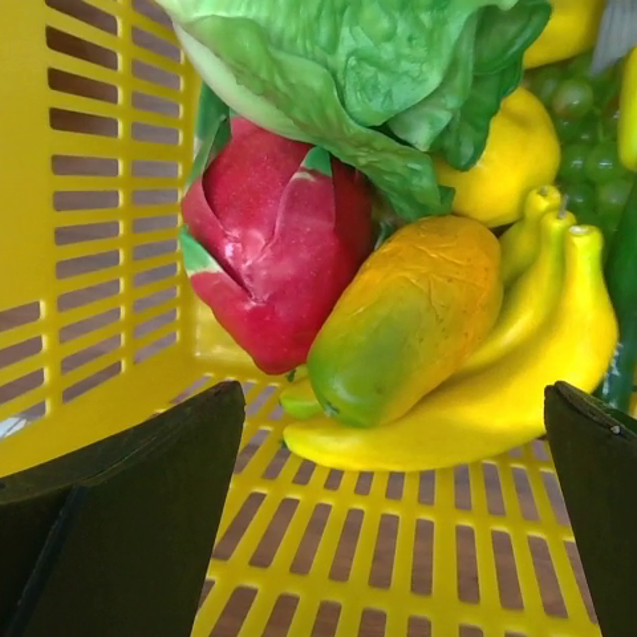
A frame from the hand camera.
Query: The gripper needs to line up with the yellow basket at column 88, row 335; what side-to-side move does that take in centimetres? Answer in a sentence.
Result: The side-to-side move that centers the gripper on the yellow basket at column 88, row 335 is 14.5 centimeters left.
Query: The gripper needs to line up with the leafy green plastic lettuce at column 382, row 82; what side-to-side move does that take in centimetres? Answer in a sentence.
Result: The side-to-side move that centers the gripper on the leafy green plastic lettuce at column 382, row 82 is 0.3 centimeters left.
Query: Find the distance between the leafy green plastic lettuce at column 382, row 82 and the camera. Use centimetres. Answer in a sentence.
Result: Along the camera's viewing axis, the leafy green plastic lettuce at column 382, row 82 is 16.3 centimeters out.
